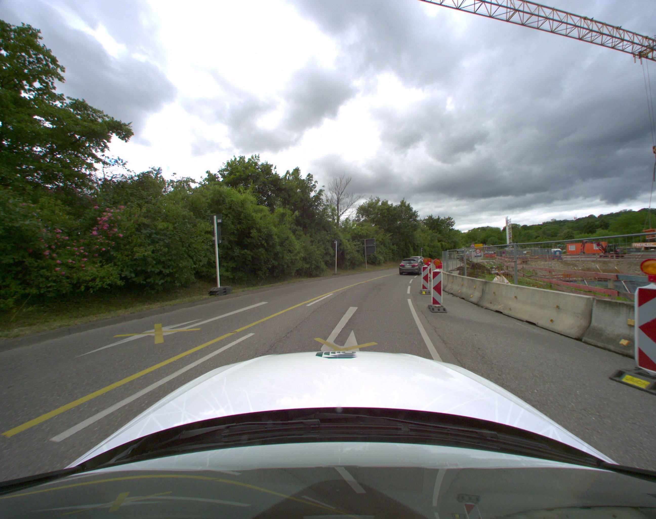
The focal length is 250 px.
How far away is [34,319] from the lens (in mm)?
5816

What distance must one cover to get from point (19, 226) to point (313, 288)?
930 centimetres

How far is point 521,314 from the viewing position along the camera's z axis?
6207 mm

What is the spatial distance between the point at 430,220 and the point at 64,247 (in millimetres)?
76109

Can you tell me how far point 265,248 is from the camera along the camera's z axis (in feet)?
43.7

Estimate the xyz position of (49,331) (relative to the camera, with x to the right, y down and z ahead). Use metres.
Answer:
(-5.49, 1.40, 4.76)

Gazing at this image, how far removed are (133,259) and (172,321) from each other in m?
2.86

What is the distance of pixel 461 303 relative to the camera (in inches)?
334

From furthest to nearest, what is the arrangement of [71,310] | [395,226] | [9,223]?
[395,226] → [71,310] → [9,223]

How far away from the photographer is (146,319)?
6.27 metres

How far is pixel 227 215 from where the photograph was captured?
1173cm

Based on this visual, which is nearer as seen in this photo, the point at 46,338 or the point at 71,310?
the point at 46,338

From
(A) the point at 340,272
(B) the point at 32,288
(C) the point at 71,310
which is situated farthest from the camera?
(A) the point at 340,272

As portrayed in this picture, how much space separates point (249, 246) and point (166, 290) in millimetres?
4290

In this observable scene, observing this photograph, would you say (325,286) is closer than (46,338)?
No

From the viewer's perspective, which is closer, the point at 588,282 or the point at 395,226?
the point at 588,282

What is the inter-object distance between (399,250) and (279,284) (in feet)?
101

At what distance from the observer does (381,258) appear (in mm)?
33676

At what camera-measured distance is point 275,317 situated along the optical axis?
6.43 m

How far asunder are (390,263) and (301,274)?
851 inches

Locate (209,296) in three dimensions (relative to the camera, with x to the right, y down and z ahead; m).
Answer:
(-4.46, 1.36, 8.92)

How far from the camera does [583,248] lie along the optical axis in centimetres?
533

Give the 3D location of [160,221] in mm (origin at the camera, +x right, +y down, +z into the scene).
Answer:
(-5234, -1103, 7473)
